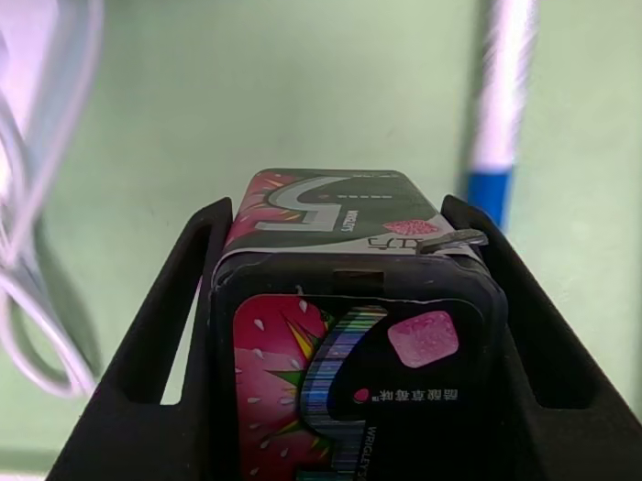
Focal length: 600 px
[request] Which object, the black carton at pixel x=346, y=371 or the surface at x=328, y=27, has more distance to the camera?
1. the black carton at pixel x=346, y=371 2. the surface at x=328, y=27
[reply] 2. the surface at x=328, y=27
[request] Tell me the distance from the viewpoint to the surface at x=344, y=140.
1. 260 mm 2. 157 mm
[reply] 1. 260 mm
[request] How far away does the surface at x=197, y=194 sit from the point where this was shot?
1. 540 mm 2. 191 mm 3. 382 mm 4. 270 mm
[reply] 4. 270 mm
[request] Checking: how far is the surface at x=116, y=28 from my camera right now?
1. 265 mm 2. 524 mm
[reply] 1. 265 mm
